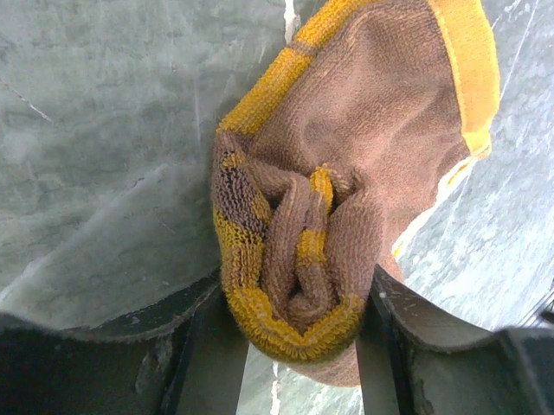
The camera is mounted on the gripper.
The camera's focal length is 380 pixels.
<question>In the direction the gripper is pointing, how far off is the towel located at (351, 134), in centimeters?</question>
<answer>around 2.8 centimeters</answer>
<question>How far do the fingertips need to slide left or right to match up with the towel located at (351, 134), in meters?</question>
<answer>right 0.019 meters</answer>
